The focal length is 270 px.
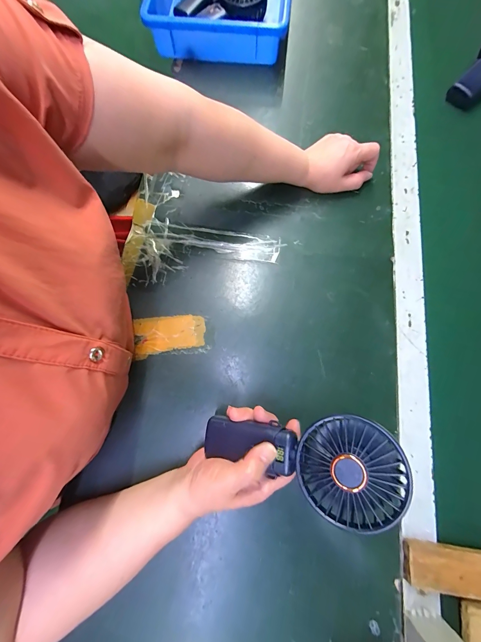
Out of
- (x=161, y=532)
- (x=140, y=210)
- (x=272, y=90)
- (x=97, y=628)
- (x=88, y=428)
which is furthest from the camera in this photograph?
(x=272, y=90)

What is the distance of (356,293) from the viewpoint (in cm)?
37.7

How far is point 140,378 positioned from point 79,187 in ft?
0.754

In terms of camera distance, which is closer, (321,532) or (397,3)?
(321,532)

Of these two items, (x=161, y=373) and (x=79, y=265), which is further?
(x=161, y=373)

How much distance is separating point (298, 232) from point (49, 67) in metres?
0.315

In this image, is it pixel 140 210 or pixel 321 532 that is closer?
pixel 321 532

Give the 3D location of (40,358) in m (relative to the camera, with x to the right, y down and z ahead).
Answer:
(-0.140, 0.026, 0.192)

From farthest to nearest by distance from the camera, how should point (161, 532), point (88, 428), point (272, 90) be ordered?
1. point (272, 90)
2. point (161, 532)
3. point (88, 428)

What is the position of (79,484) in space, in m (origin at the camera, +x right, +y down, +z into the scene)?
(-0.189, 0.192, 0.322)

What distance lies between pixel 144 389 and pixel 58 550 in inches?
6.57

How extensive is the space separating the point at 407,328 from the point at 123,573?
1.382 feet

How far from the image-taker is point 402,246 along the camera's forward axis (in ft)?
1.352

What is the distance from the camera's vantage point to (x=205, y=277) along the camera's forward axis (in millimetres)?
397

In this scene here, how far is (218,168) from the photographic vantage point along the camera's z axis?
33.8 cm

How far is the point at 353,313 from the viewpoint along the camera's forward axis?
370mm

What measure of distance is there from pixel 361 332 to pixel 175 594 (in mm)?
368

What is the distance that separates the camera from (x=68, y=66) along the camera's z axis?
0.204 m

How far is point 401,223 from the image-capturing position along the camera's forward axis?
1.388 feet

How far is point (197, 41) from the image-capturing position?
0.479 m

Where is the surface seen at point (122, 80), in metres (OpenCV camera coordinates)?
(-0.103, -0.210, 0.240)

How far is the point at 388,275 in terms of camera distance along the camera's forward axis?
392 mm

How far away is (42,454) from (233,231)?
343 mm
